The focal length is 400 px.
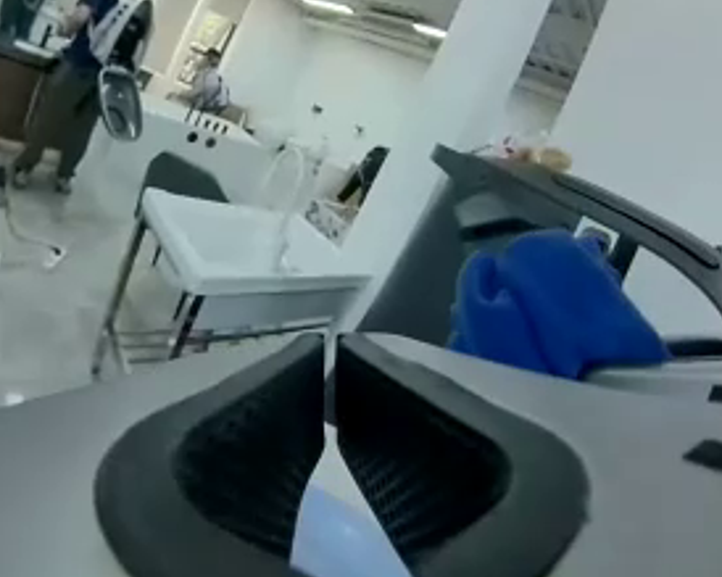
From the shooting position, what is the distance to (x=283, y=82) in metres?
4.728

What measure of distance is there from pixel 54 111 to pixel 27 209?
1.934 feet

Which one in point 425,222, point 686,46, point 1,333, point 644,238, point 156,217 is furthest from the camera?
point 686,46

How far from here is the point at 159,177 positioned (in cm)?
150.2

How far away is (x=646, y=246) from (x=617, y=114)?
1535 mm

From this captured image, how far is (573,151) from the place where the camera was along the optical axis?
73.20 inches

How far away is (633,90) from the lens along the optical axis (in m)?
1.647

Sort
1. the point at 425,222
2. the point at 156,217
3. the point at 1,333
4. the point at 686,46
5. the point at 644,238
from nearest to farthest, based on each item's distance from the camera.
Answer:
the point at 644,238
the point at 425,222
the point at 156,217
the point at 1,333
the point at 686,46

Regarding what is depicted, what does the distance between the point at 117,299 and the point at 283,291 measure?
621 millimetres

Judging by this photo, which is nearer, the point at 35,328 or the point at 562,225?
the point at 562,225

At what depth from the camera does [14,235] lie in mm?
1596

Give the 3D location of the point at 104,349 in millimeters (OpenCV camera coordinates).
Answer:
(-931, 280, 1376)

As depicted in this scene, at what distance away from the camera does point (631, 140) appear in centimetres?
171.3

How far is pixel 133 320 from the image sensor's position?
1.722 metres

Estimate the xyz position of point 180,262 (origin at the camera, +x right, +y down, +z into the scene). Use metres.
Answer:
(-0.450, -0.048, 0.961)

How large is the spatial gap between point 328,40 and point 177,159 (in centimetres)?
405.2

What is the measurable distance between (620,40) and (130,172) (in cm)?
349.0

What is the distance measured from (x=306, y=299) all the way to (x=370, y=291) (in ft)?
0.867

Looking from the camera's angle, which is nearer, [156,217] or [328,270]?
[156,217]

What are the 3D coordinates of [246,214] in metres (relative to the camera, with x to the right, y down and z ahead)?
(-0.414, -0.252, 1.394)

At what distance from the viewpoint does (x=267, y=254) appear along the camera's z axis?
1220 millimetres

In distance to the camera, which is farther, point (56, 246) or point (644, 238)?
point (56, 246)

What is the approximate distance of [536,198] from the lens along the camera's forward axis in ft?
2.371
